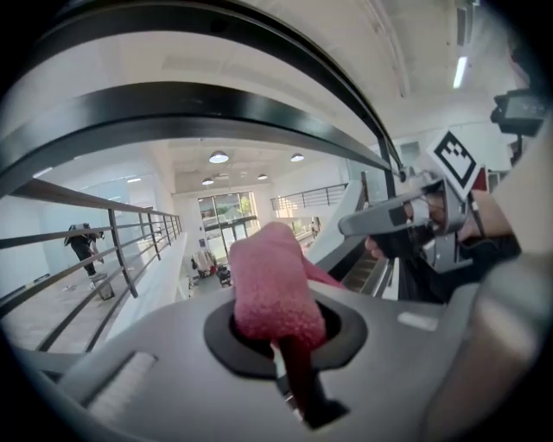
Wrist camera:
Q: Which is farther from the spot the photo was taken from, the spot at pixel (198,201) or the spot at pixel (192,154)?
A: The spot at pixel (198,201)
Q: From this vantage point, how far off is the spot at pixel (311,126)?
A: Approximately 0.12 m
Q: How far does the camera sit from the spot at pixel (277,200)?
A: Approximately 7.36 m
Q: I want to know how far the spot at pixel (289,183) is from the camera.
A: Approximately 6.88 m
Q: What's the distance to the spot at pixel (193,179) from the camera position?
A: Approximately 5.68 m
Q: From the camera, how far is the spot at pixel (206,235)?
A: Approximately 6.28 m
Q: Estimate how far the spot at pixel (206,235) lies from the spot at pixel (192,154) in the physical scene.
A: Approximately 4.00 m
